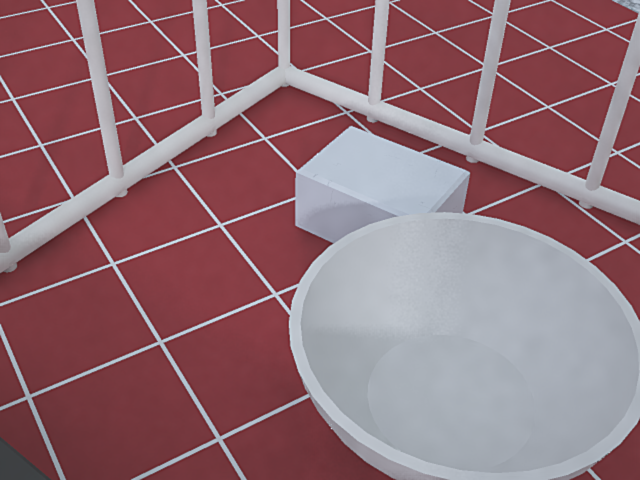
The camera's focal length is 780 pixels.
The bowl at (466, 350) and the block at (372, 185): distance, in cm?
roughly 6.2 centimeters
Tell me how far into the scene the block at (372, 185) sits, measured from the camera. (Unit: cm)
roughly 25.7 centimeters
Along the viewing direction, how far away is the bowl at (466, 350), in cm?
roughly 23.4 centimeters
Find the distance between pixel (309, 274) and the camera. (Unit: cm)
roughly 21.4 centimeters
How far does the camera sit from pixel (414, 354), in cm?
roughly 23.3 centimeters
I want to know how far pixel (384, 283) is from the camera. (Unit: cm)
roughly 23.6 centimeters
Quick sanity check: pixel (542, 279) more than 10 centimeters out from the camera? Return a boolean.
true
